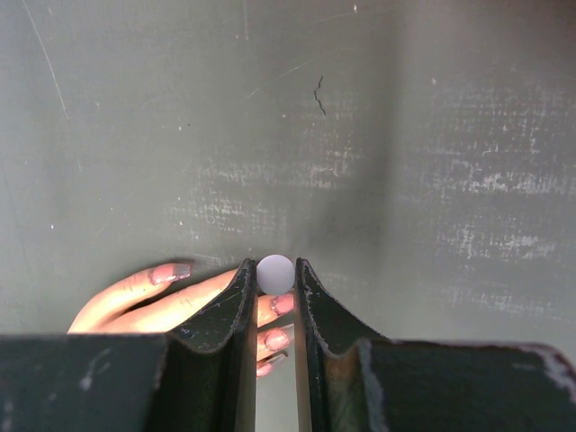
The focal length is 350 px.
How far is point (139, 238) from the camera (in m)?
0.214
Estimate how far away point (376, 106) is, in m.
0.150
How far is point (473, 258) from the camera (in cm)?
15.4
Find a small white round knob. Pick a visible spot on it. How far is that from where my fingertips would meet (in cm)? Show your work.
Where the fingertips would meet: pixel (279, 267), depth: about 14.9 cm
Small white round knob: pixel (274, 270), depth: about 13.4 cm
Forward = object depth - fingertip depth = 13.4 - 14.9 = -1.5 cm
Right of the fingertips: about -0.1 cm
Down from the fingertips: about -0.1 cm
Total distance = sqrt(forward^2 + right^2 + down^2) = sqrt((-1.5)^2 + (-0.1)^2 + (-0.1)^2) = 1.5 cm
